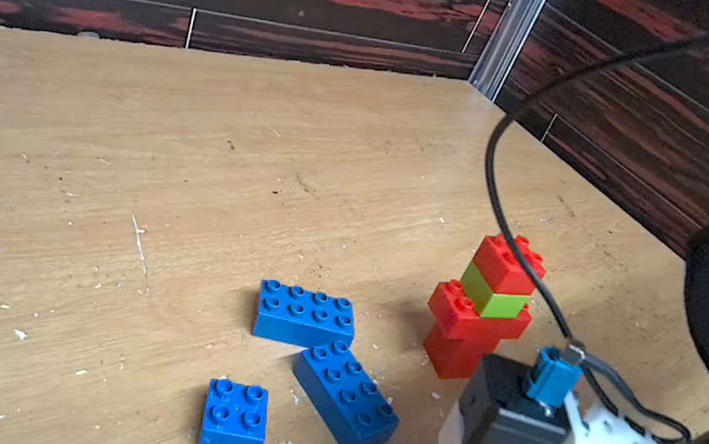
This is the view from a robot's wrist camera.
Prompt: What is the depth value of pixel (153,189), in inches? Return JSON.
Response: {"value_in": 16.7}

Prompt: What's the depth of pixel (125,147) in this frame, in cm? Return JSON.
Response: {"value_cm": 45.2}

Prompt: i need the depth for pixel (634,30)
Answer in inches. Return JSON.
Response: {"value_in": 31.7}

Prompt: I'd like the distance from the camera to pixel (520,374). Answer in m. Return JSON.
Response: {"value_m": 0.214}

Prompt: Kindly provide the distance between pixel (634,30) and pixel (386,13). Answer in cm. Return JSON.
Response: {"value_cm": 33.3}

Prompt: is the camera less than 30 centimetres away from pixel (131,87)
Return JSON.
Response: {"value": false}

